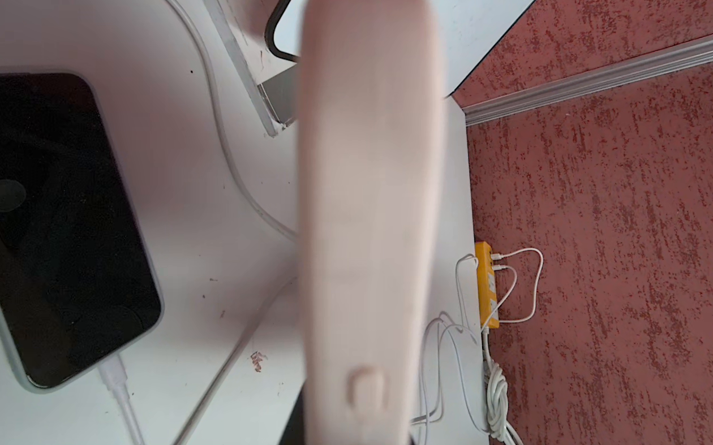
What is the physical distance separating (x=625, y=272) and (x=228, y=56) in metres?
0.753

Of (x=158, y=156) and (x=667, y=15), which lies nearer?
(x=158, y=156)

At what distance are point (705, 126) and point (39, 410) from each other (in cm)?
95.5

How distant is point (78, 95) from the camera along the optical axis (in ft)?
0.671

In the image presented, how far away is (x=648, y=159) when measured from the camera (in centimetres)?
72.5

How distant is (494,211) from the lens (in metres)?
0.868

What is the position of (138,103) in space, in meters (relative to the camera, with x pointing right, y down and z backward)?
(-0.146, -0.075, -0.243)

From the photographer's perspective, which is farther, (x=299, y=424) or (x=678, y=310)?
(x=678, y=310)

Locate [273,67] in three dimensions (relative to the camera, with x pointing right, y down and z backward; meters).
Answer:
(-0.077, -0.135, -0.336)

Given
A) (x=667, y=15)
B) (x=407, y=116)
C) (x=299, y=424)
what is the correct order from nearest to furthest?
(x=407, y=116) → (x=299, y=424) → (x=667, y=15)

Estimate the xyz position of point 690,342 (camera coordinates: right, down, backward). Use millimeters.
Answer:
(539, 178, -656)

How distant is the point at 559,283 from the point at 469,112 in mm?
405

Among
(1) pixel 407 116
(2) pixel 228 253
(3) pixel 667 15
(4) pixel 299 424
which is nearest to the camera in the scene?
(1) pixel 407 116

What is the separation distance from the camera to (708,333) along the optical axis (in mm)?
646

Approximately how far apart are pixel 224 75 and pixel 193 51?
0.098 ft

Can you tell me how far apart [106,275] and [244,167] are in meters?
0.131

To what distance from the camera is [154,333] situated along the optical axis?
0.244 m

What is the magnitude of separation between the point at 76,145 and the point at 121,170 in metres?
0.031

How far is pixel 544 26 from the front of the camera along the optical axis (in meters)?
0.662

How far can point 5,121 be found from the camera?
0.585ft

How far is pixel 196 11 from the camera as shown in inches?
11.22

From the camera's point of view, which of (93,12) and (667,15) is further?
(667,15)

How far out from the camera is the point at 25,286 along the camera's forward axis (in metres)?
0.183
